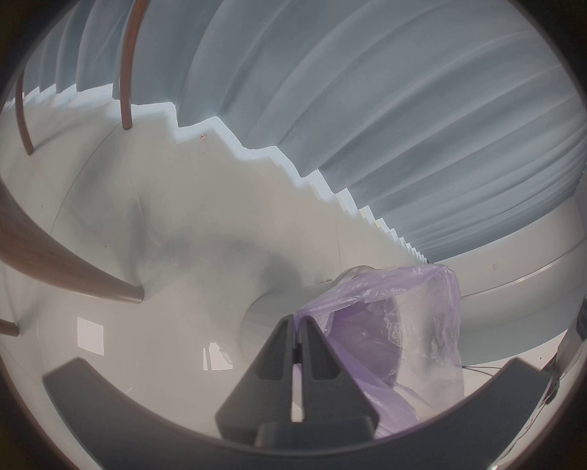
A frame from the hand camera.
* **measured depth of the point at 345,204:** 0.743m
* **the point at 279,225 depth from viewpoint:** 0.458m
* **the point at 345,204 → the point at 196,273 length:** 0.678m
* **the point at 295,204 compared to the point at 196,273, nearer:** the point at 196,273
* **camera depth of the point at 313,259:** 0.508m
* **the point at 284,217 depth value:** 0.480m
